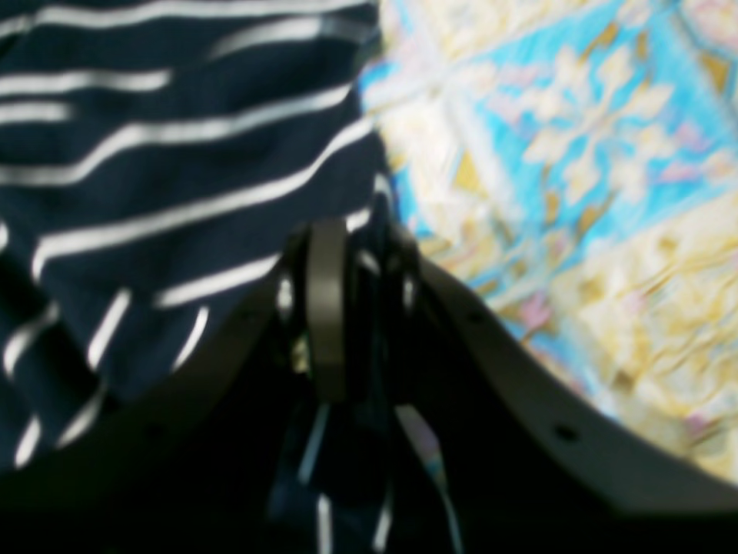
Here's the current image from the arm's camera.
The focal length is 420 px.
Operator: Is point (201, 253) less than 0.2 m from the camera?
Robot: yes
Operator: From where this photo was taken, how far away is point (589, 253)? Tell me briefly.
Robot: Relative to the camera, point (589, 253) sits at a depth of 0.152 m.
Operator: From the camera, how far is point (111, 38)? Tell me briefly.
Robot: The estimated depth of point (111, 38) from the camera is 0.138 m.
Operator: Which sits closer to the camera, point (98, 328) or point (514, 251), in this frame? Tell me briefly.
Robot: Of point (98, 328) and point (514, 251), nearest the camera position is point (98, 328).
Operator: Give me the depth of point (186, 190). Tell me briefly.
Robot: Relative to the camera, point (186, 190) sits at a depth of 0.134 m.
Operator: how far point (98, 328) from point (111, 38)
Tell me briefly.
Robot: From point (98, 328) to point (111, 38) it is 0.096 m.
Operator: How long would a straight line from point (589, 253) to point (201, 253) be? Tell me briefly.
Robot: A string stretched from point (589, 253) to point (201, 253) would measure 0.133 m.
